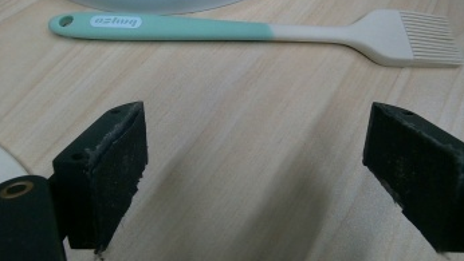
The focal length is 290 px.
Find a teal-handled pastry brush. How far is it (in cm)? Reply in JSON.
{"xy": [255, 31], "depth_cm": 14.3}
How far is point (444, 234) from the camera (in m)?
0.064
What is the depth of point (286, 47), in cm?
14.7
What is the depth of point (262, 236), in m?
0.109
